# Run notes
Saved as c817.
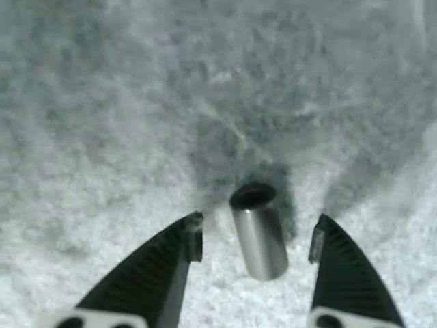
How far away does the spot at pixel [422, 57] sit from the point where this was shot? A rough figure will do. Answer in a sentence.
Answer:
As far as I can tell, the spot at pixel [422, 57] is 10 cm from the camera.
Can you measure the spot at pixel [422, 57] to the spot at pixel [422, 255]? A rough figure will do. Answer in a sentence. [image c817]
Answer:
In the real scene, the spot at pixel [422, 57] and the spot at pixel [422, 255] are separated by 8 cm, point to point.
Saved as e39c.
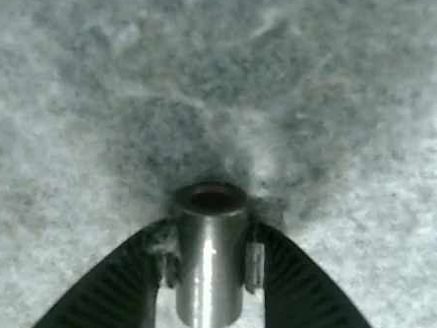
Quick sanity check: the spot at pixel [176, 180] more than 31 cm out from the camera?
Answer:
No.
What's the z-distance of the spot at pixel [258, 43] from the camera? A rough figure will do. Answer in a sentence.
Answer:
From where the picture was taken, the spot at pixel [258, 43] is about 12 cm away.
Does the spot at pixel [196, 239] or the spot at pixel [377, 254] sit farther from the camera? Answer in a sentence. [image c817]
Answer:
Seen from the camera, of the spot at pixel [196, 239] and the spot at pixel [377, 254] the further one is the spot at pixel [377, 254].
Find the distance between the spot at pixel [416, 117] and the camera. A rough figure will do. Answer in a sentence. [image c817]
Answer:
The estimated depth of the spot at pixel [416, 117] from the camera is 11 cm.
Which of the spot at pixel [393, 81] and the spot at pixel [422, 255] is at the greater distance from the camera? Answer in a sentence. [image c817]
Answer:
For the spot at pixel [393, 81] versus the spot at pixel [422, 255], the deeper object is the spot at pixel [422, 255].
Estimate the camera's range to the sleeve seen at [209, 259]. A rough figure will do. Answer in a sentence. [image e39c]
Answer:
As far as I can tell, the sleeve seen at [209, 259] is 11 cm from the camera.
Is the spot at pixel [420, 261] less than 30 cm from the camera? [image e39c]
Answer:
Yes.
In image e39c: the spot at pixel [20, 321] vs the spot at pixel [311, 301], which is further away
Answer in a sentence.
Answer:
Comparing how far the spot at pixel [20, 321] and the spot at pixel [311, 301] are from the camera, the farther is the spot at pixel [20, 321].
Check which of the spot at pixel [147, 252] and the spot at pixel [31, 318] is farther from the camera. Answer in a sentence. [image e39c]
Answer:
Depth comparison of the spot at pixel [147, 252] and the spot at pixel [31, 318]: the farther is the spot at pixel [31, 318].
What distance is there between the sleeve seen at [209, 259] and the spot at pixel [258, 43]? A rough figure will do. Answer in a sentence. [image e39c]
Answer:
Going straight from the sleeve seen at [209, 259] to the spot at pixel [258, 43] covers 6 cm.
